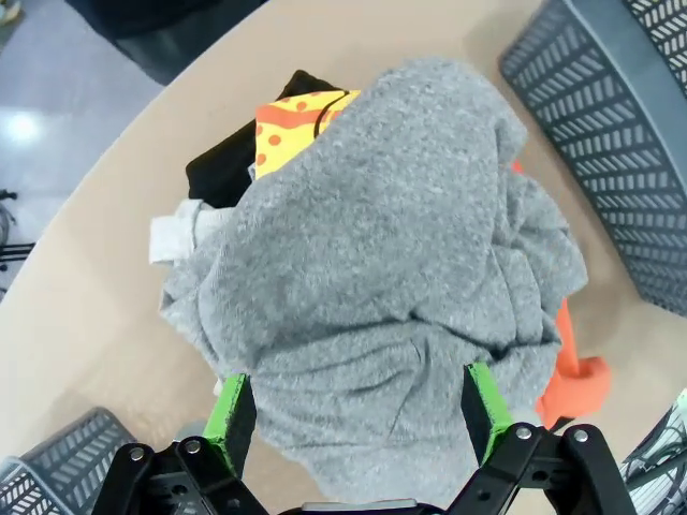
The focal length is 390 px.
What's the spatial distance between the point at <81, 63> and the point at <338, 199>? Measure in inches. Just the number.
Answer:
60.4
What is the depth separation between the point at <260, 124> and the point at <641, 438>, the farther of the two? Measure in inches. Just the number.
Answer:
5.2
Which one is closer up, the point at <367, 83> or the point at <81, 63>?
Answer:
point at <367, 83>
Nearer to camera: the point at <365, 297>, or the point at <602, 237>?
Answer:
point at <365, 297>
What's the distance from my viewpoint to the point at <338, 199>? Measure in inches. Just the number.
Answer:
5.4
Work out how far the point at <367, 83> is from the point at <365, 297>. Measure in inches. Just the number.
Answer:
7.7
